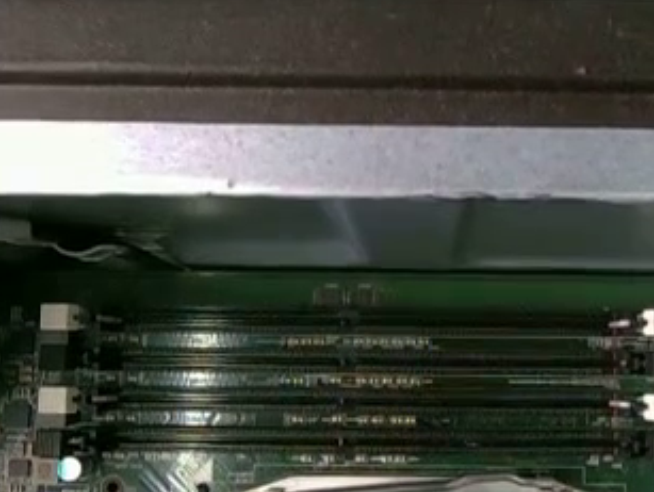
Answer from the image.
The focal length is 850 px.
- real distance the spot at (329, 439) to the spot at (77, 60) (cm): 16
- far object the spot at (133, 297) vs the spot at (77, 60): spot at (133, 297)
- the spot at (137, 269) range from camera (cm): 23
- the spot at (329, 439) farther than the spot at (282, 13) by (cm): 14
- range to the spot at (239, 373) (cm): 22
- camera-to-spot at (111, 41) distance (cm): 8
